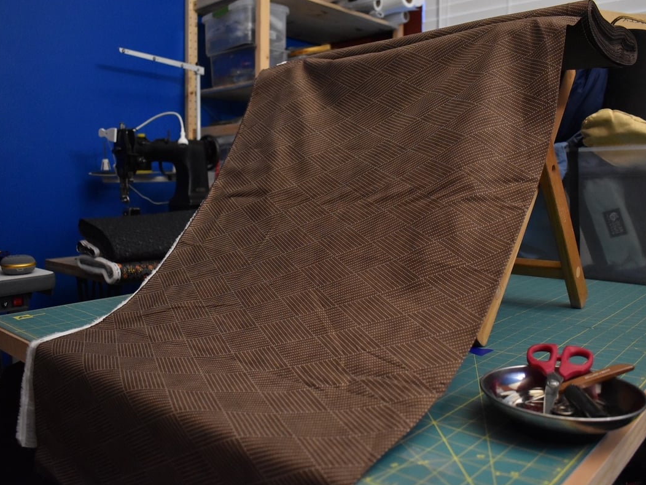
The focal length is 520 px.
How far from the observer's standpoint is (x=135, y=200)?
6.22 ft

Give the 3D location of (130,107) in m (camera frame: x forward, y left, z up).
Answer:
(1.83, 0.67, 0.47)

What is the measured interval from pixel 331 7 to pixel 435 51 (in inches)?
52.0

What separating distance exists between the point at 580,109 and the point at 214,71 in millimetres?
1325

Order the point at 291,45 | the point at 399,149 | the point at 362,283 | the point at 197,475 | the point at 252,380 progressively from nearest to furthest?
the point at 197,475 < the point at 252,380 < the point at 362,283 < the point at 399,149 < the point at 291,45

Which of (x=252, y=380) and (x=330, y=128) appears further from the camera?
(x=330, y=128)

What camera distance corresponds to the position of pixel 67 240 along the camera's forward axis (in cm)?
170

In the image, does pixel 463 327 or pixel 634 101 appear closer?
pixel 463 327

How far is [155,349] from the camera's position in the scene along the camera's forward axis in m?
0.64

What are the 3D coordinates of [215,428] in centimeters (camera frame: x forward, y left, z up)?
(46, 9, -16)

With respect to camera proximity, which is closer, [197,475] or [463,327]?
[197,475]

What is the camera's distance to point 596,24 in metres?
0.75

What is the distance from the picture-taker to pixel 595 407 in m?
0.47

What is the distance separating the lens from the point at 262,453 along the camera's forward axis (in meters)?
0.42

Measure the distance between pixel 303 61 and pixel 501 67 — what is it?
0.41 m

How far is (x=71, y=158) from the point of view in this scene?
1.68 meters

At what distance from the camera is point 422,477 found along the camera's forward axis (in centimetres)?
42

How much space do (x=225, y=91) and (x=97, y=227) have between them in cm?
95

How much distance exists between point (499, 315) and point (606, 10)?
55.2 inches

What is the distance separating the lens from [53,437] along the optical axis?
634 millimetres

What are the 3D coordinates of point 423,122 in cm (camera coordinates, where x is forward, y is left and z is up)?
(80, -15, 18)

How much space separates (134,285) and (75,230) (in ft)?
0.84

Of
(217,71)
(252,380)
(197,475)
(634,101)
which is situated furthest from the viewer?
(217,71)
